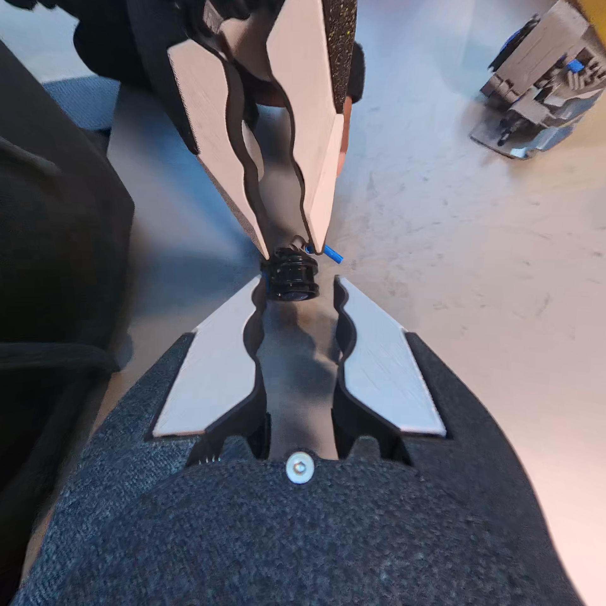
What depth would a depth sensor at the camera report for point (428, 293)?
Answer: Around 164 millimetres.
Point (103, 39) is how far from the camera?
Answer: Around 214 millimetres.
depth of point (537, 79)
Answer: Around 166 millimetres.
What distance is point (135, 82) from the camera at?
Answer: Around 225 millimetres.
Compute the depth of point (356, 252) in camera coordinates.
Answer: Around 174 millimetres.
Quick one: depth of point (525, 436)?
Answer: Around 140 millimetres.
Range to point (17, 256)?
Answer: Around 128 millimetres.
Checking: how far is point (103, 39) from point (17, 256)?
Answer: Around 218 millimetres.
